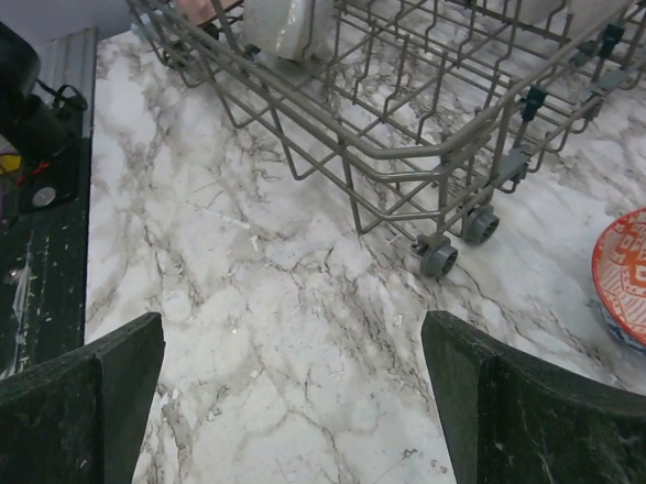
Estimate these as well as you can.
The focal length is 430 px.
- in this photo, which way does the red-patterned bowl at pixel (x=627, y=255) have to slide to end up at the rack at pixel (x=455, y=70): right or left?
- left
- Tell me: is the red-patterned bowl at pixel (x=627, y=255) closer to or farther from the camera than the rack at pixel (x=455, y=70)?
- closer
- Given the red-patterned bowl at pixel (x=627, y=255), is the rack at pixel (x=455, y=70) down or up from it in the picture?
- up
